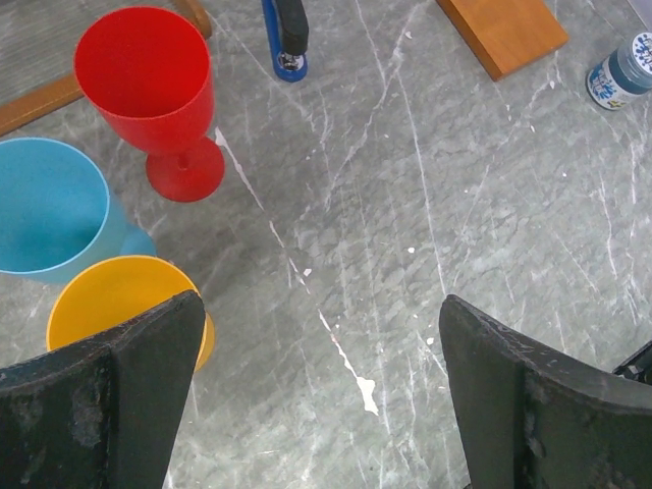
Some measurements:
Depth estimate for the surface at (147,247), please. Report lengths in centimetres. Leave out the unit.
40.7
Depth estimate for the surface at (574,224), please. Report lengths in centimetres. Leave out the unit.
50.3
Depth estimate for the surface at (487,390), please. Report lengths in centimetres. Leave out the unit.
10.1
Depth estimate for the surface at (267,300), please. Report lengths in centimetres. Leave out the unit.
42.4
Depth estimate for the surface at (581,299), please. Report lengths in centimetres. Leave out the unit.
48.2
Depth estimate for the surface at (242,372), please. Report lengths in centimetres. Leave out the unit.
40.5
